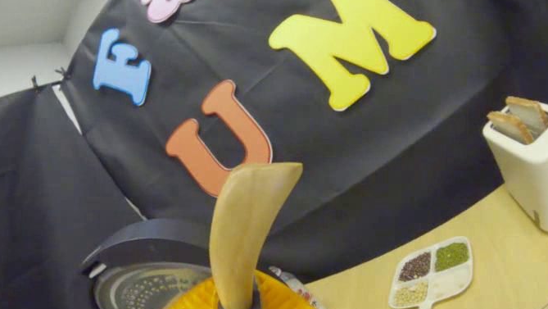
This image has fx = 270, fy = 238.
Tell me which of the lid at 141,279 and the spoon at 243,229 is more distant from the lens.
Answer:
the lid
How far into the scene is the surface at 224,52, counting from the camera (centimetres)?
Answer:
68.3 cm
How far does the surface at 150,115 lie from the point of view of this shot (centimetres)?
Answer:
78.9 cm
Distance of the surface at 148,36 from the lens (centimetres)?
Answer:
73.8 cm
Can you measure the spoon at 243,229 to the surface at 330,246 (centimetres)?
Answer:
65.8 cm
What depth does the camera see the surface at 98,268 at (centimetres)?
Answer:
15.6 cm
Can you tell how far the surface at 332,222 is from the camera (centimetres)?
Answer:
66.6 cm
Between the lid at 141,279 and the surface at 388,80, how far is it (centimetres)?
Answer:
64.0 cm
